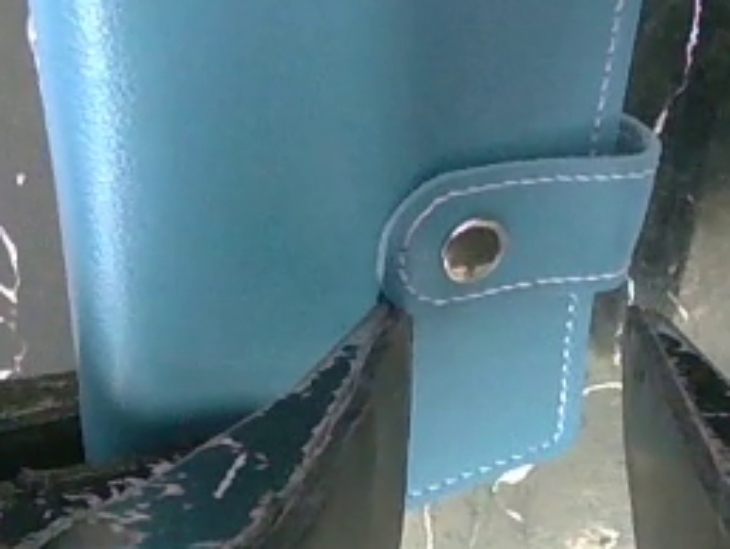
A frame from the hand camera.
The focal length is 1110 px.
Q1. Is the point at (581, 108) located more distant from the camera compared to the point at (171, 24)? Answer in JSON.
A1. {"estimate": true}

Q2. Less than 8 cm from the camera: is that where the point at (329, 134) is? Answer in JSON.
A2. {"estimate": false}

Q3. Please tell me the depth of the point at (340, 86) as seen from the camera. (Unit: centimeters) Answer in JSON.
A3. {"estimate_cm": 12.1}

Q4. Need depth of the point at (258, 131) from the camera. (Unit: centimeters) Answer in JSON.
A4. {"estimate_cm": 11.9}

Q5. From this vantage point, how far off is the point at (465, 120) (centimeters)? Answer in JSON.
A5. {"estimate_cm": 13.3}

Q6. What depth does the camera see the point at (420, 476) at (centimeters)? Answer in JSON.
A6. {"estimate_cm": 16.8}

